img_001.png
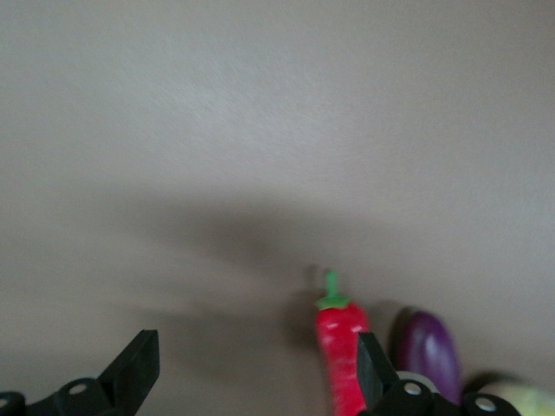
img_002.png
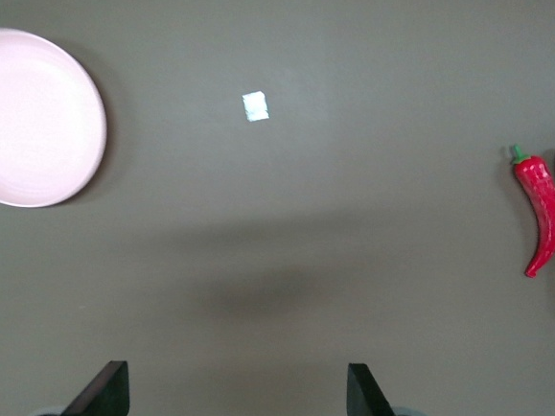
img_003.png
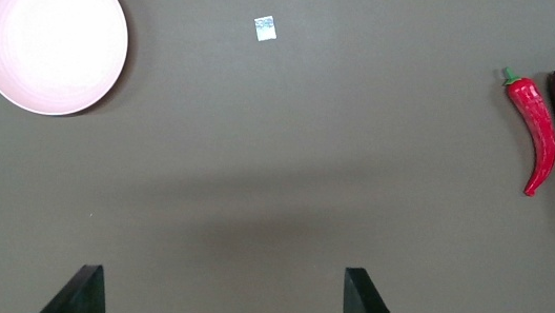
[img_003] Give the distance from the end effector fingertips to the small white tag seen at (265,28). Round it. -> Roughly 0.42 metres.
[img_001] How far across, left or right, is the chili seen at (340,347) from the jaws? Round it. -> It's 0.05 metres to the right.
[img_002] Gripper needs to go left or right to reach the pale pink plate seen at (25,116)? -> The pale pink plate seen at (25,116)? left.
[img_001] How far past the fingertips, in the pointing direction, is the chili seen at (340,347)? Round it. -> Roughly 0.04 metres.
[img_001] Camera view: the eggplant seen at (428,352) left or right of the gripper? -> Hmm, right.
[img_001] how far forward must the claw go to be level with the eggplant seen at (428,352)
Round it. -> 0.04 metres from the fingertips.
